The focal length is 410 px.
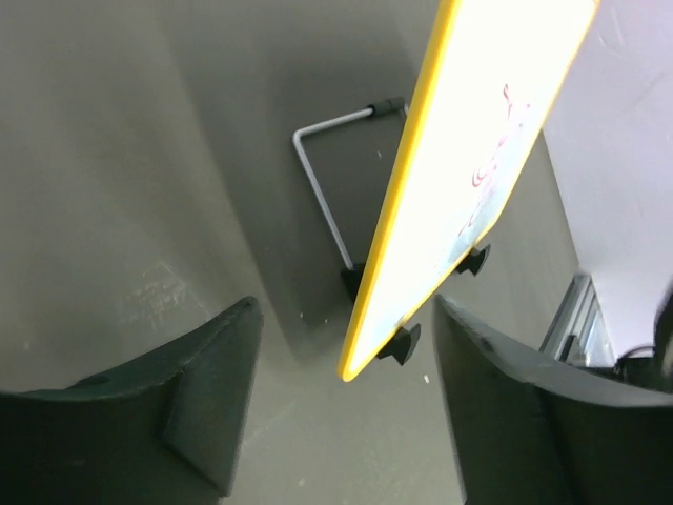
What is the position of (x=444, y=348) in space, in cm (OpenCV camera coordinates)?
(3.3, 3.1, 13.3)

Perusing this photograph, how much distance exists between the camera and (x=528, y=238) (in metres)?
0.571

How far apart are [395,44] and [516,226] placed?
29.2 centimetres

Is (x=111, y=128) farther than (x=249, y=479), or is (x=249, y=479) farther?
(x=249, y=479)

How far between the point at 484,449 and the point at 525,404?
0.026m

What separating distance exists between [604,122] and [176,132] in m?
0.731

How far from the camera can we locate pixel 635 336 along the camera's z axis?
31.35 inches

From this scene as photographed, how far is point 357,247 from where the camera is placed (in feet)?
0.968

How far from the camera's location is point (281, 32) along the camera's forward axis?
271 mm

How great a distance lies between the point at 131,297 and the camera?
0.581 ft

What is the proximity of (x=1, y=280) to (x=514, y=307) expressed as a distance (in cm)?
48.5

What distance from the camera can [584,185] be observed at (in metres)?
0.735

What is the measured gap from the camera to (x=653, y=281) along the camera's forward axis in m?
0.736

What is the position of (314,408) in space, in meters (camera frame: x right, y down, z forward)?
(-0.016, 0.092, 0.244)

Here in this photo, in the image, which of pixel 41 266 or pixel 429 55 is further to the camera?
pixel 41 266

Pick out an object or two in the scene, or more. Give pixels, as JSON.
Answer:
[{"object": "bent wire stand", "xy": [322, 200]}]

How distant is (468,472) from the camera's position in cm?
10.4
